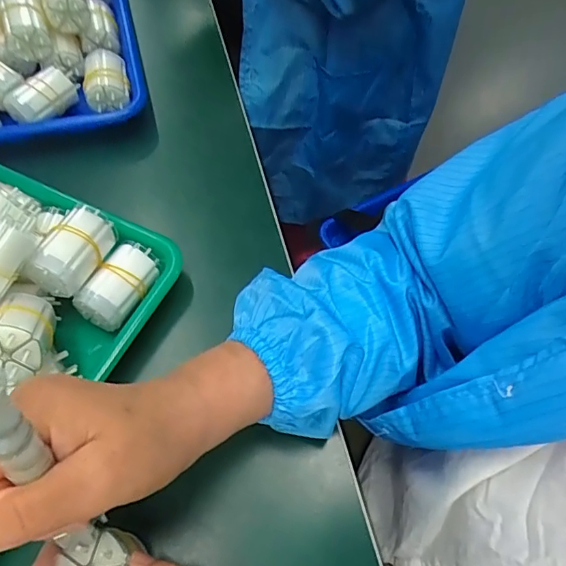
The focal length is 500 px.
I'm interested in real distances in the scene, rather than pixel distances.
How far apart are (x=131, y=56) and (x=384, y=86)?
42.3cm

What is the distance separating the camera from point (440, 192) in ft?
1.046

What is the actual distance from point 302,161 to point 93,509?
746mm

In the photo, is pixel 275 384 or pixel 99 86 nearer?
pixel 275 384

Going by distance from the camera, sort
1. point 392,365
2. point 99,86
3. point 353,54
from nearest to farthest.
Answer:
point 392,365 → point 99,86 → point 353,54

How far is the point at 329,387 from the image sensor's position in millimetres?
285

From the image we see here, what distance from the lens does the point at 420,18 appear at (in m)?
0.702

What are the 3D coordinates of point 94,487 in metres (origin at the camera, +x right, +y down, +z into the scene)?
(-0.078, 0.085, 0.207)

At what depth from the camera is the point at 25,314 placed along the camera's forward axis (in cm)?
31.1

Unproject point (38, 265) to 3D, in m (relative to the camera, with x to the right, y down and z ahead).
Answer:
(-0.162, -0.011, 0.330)

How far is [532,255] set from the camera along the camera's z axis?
23.6 centimetres

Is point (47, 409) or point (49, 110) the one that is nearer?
point (47, 409)

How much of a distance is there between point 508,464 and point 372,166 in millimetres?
747

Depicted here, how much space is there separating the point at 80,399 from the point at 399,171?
832mm

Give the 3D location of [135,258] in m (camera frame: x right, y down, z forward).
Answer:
(-0.111, -0.018, 0.374)

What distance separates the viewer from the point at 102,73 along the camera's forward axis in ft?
1.506

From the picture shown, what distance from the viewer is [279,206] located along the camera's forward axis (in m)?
0.974

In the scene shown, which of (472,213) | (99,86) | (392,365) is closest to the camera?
(472,213)

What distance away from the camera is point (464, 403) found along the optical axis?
0.251m

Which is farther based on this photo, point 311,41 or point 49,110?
point 311,41

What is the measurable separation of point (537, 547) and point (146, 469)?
7.11 inches

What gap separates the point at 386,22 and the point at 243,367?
1.947 ft

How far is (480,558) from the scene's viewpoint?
25.7 cm
